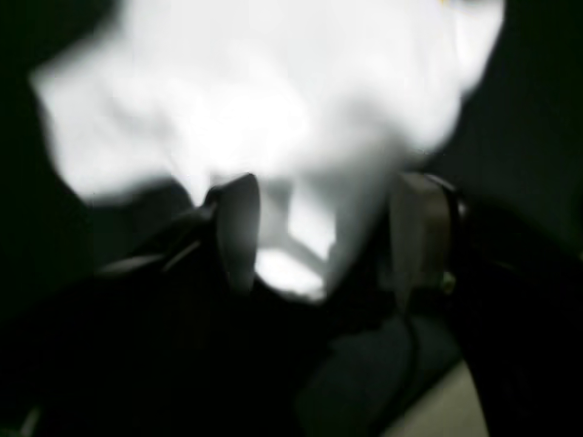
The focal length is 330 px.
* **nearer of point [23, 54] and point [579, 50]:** Point [579, 50]
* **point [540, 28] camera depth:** 0.179 m
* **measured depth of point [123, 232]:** 0.225 m
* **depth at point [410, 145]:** 0.191 m
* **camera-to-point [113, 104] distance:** 0.218 m
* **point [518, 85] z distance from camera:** 0.183 m
